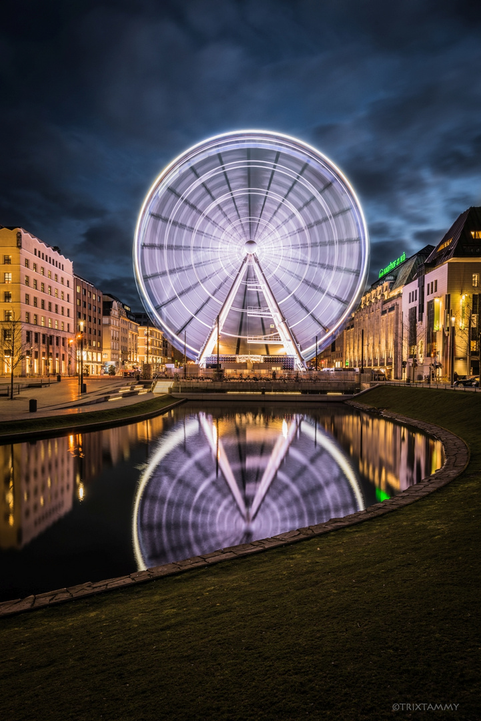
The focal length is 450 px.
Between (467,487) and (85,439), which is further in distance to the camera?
(85,439)

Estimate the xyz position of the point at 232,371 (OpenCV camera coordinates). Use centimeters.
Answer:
(-91, 125, 5134)

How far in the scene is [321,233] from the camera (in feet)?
143

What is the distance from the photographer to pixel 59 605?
596 cm

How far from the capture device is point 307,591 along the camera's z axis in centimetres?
539

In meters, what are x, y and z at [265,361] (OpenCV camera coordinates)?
(3.00, 0.12, 53.50)

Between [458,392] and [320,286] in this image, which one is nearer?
[458,392]

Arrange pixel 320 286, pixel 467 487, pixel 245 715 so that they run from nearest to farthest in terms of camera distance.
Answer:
pixel 245 715, pixel 467 487, pixel 320 286

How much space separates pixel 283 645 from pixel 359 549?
3258 mm

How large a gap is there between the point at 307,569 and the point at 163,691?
312cm

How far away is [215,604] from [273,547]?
8.04 feet

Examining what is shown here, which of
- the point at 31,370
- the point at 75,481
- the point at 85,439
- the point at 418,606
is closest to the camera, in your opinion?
the point at 418,606

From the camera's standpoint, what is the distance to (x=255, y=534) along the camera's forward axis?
30.7 feet

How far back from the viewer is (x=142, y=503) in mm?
11672

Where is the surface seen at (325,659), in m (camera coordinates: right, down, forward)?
(0.71, 2.50, 3.78)

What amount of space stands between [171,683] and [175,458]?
540 inches

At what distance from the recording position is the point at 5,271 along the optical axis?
6162 centimetres

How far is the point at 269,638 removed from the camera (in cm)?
426

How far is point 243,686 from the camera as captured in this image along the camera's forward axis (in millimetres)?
3531

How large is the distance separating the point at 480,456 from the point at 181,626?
40.9ft

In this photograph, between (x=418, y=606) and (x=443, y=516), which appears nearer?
(x=418, y=606)

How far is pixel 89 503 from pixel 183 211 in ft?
116

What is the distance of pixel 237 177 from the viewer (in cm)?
4309
